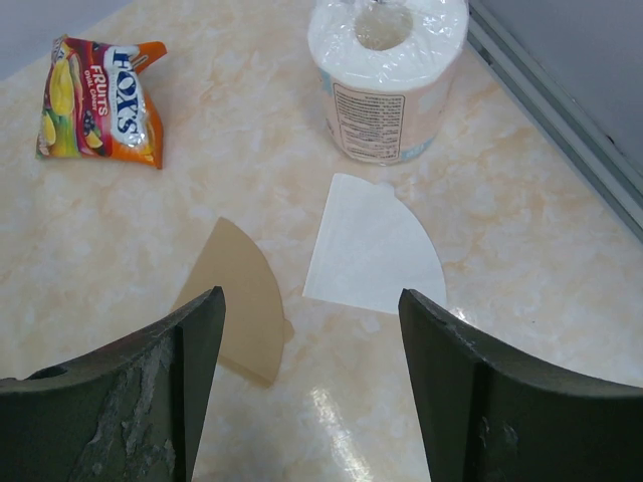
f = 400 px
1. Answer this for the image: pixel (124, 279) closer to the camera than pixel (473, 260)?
Nope
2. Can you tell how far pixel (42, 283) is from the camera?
15.3 inches
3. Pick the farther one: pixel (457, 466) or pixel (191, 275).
Pixel (191, 275)
